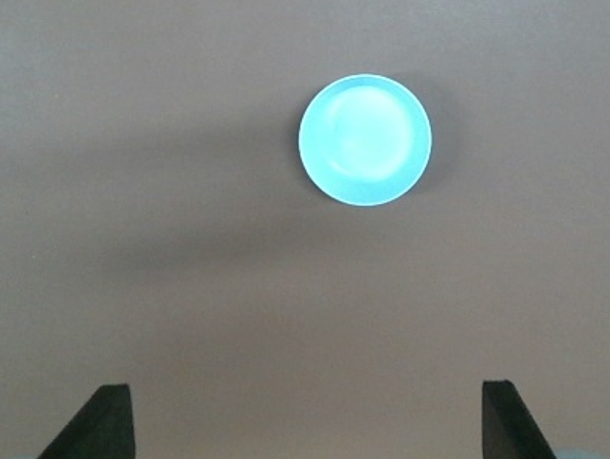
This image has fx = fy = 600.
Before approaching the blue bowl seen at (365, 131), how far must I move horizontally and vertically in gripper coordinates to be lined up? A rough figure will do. 32mm right / 55mm up
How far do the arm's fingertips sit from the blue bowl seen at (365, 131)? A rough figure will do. 426mm
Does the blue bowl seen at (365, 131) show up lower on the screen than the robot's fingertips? no
